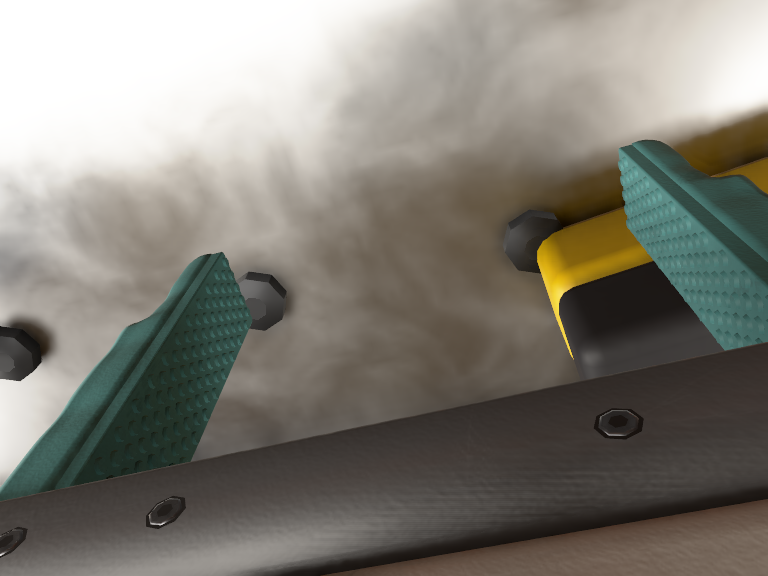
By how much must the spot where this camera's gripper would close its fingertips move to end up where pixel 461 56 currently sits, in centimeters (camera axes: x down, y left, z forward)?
(-7.7, -2.0, 7.2)

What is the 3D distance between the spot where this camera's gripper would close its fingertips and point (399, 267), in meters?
0.12

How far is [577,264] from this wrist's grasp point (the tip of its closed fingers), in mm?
91

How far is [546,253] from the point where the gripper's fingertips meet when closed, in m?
0.10

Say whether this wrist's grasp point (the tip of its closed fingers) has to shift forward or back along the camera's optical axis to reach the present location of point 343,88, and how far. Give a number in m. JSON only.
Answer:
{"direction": "forward", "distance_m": 0.080}

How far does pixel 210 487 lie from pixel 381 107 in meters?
0.21

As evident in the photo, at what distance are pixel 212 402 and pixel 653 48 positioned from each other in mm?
211

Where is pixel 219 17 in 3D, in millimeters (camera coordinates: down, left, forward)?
(-104, 63, 254)

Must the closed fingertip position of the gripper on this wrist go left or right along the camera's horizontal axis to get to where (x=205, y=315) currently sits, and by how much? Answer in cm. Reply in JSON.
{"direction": "left", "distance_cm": 5.6}

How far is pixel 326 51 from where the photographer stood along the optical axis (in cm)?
25.8

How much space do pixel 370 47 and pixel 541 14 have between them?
66 mm

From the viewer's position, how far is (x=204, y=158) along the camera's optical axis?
0.28 metres

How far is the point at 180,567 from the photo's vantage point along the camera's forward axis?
6.6 centimetres

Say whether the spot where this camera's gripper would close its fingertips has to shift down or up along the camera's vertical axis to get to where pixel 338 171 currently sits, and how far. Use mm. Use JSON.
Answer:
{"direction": "up", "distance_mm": 36}

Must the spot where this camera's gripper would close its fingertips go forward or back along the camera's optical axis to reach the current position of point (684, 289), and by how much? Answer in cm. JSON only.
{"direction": "back", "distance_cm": 4.3}

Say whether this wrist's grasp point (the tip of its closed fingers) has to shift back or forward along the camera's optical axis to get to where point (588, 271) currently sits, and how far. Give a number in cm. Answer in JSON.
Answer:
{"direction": "forward", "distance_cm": 6.1}

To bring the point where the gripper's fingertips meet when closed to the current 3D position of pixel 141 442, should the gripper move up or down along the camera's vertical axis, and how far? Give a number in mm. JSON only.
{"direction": "down", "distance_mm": 43}

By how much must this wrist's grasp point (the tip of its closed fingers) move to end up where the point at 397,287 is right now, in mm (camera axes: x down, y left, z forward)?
(13, 4, 121)

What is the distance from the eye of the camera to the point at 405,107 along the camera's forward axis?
0.876ft

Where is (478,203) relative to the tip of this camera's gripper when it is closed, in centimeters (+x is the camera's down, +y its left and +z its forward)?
(-2.3, -3.0, 10.0)
